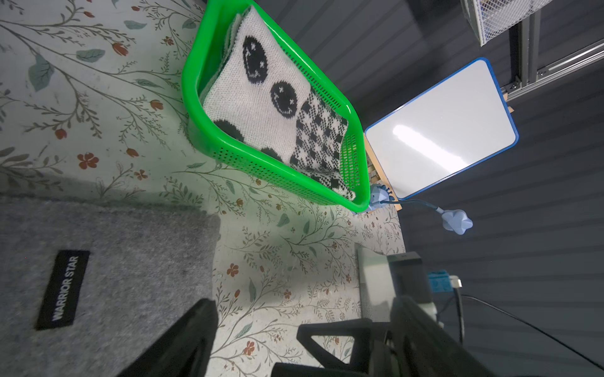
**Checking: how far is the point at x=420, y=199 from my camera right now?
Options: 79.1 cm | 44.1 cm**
79.1 cm

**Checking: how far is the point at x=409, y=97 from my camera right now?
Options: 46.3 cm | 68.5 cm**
68.5 cm

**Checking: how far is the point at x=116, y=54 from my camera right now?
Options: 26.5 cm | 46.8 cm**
26.5 cm

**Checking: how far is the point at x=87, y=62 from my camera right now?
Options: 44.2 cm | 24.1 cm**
24.1 cm

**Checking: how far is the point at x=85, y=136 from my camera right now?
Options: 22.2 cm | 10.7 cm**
22.2 cm

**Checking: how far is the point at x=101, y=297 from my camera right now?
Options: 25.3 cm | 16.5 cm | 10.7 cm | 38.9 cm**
16.5 cm

